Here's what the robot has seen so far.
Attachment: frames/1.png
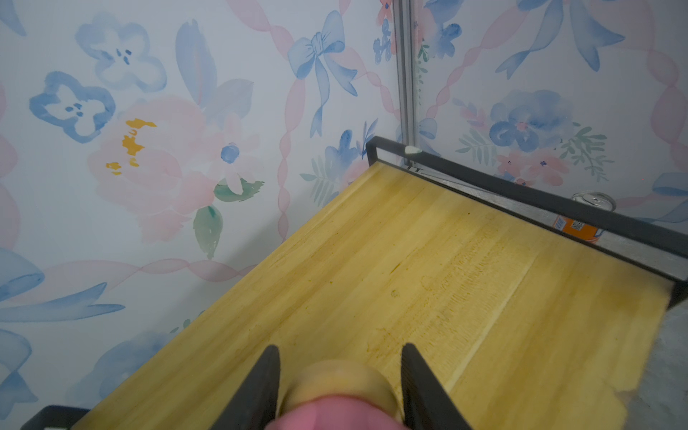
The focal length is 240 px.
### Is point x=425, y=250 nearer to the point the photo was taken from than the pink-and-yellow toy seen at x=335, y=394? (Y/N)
N

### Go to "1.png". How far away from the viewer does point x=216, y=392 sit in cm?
around 14.2 cm

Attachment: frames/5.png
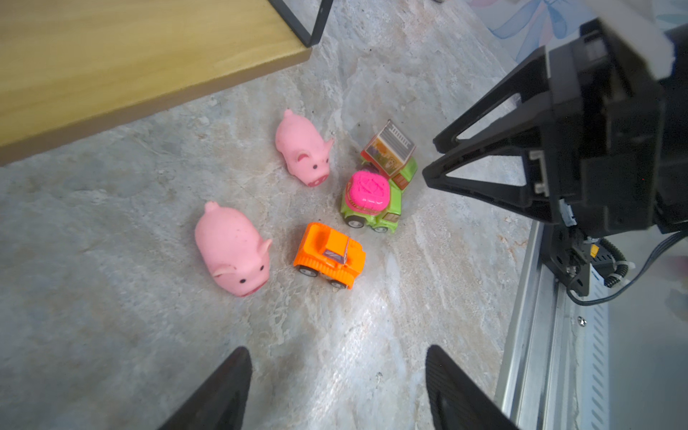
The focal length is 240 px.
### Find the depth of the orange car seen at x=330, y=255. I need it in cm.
around 14.2 cm

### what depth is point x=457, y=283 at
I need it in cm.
around 21.3 cm

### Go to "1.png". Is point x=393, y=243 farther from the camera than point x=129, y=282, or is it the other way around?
point x=129, y=282

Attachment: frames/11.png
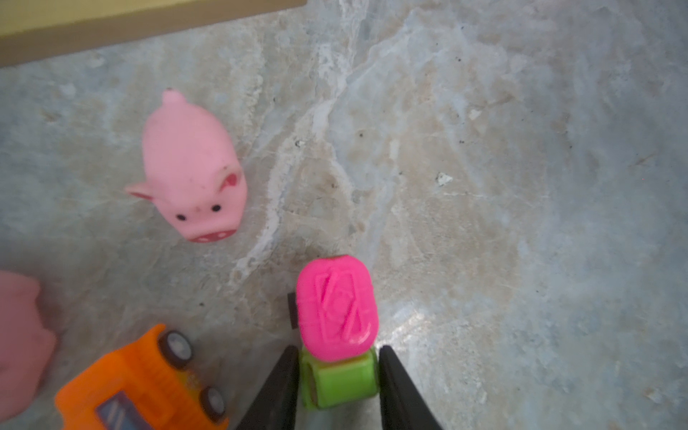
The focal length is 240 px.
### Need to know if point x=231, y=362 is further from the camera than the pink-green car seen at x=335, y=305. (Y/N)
Y

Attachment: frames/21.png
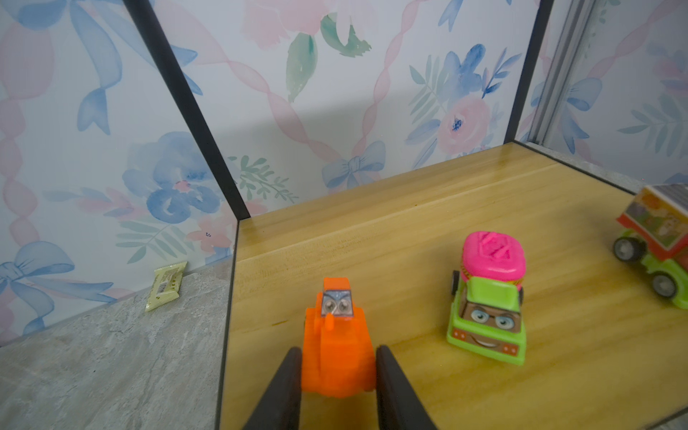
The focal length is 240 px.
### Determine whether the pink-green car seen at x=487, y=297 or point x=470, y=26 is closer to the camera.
the pink-green car seen at x=487, y=297

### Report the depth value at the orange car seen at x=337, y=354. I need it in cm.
around 8.1 cm

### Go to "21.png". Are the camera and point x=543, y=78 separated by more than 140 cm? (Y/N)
N

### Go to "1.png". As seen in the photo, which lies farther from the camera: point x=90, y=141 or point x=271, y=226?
point x=271, y=226

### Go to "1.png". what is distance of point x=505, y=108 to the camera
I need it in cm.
around 53.8 cm

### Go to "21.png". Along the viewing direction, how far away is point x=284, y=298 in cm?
around 15.2 cm

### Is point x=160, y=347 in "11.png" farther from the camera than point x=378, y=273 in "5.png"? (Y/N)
N

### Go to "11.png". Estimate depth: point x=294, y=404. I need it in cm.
around 8.2 cm

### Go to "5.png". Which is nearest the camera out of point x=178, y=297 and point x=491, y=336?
point x=178, y=297

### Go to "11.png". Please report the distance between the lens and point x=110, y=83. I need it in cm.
around 10.4 cm

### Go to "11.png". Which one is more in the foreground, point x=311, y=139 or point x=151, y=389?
point x=151, y=389

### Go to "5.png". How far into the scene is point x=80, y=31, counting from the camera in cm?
around 13.9 cm

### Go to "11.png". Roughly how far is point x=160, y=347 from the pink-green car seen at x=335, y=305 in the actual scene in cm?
around 6.0 cm

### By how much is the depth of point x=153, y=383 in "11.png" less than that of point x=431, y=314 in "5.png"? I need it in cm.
11.9 cm

